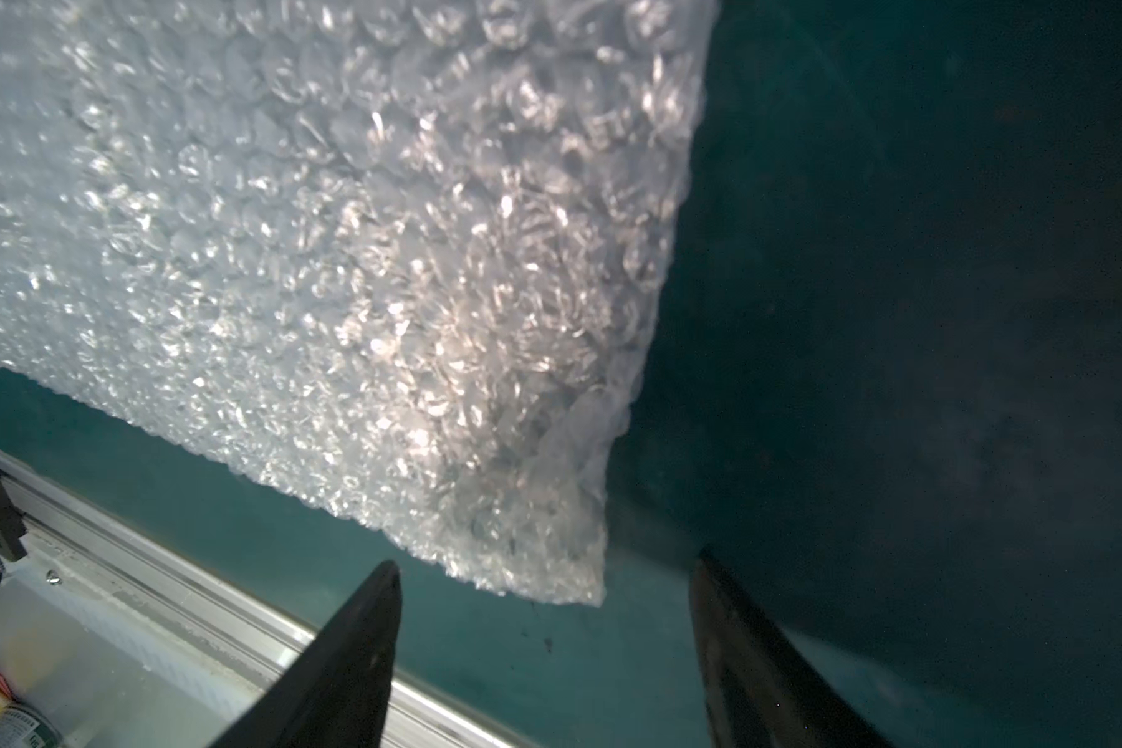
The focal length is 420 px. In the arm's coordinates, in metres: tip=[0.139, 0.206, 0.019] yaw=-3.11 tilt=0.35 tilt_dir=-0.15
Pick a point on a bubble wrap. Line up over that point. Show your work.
Bubble wrap: at (305, 227)
Where the gripper would land: (550, 563)
Gap right in the image ≈ -0.051 m
Gap up in the image ≈ 0.074 m
Image right, in the arm's axes = (cos(yaw), sin(yaw)) = (cos(-3.11), sin(-3.11)) = (-1.000, -0.032)
Image up, in the arm's axes = (-sin(yaw), cos(yaw)) = (0.032, -1.000)
Move = gap right × image right + gap up × image up = -0.051 × (-1.000, -0.032) + 0.074 × (0.032, -1.000) = (0.053, -0.072) m
New position = tip + move = (0.139, 0.206) + (0.053, -0.072) = (0.192, 0.134) m
Distance to move = √(0.053² + (-0.072)²) = 0.089 m
Lined up to begin with (within 0.02 m)? 0.089 ≥ 0.02, so no
